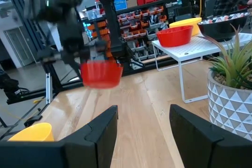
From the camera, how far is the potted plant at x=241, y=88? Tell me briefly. The depth is 225 mm.
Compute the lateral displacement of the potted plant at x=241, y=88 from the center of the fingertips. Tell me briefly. Probably 160 mm to the right.
